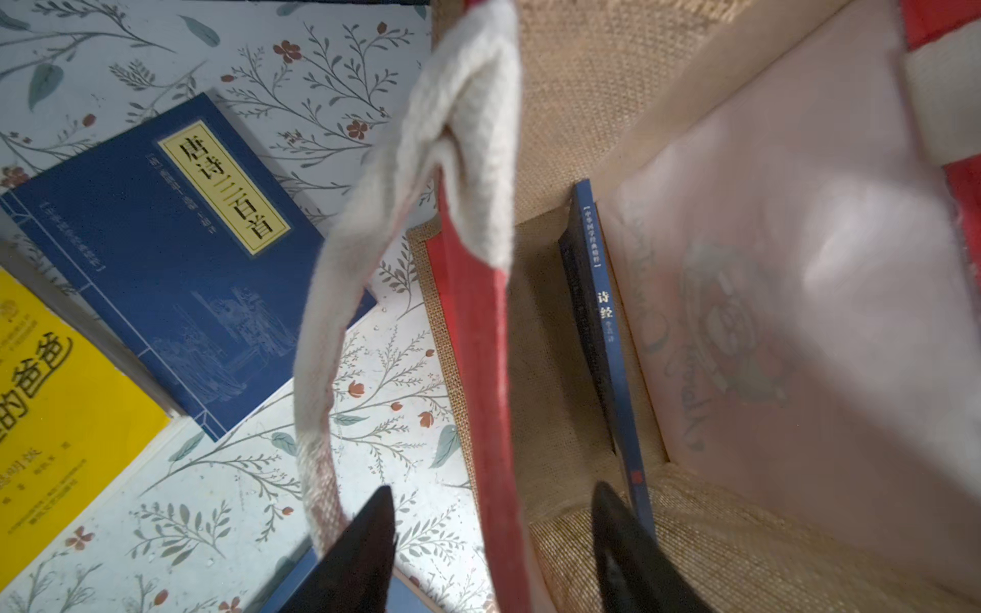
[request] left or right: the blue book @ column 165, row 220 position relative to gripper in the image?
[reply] left
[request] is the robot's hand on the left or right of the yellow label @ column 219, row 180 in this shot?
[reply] right
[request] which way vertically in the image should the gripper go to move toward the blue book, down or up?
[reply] up
